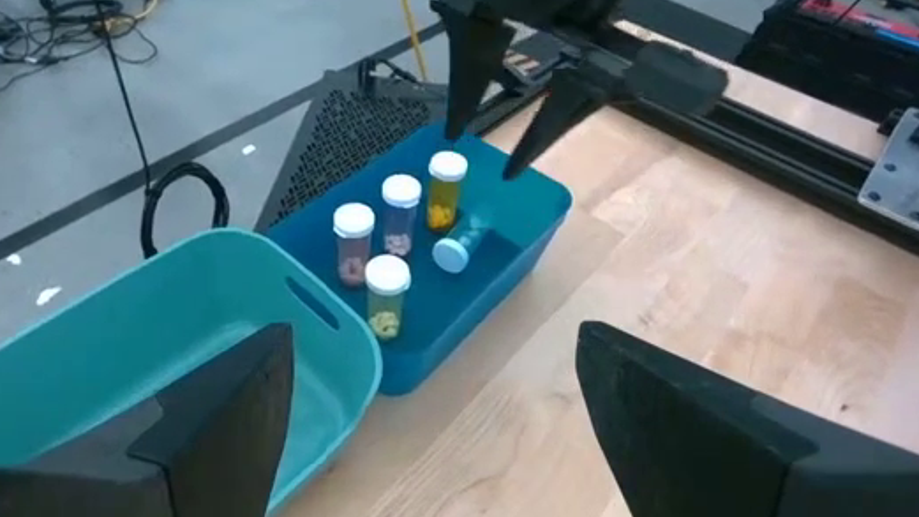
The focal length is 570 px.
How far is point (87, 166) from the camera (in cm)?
171.8
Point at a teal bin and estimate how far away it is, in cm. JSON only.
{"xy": [224, 286], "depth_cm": 35.7}
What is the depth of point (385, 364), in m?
0.321
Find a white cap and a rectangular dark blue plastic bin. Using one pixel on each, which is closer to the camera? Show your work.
White cap: at (388, 270), depth: about 34.0 cm
Rectangular dark blue plastic bin: at (526, 203), depth: about 41.9 cm
Compare the depths: 34.0 < 41.9
Closer to the camera: white cap
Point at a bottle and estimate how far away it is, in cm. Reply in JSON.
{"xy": [353, 219], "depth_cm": 36.8}
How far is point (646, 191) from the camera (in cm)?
49.4
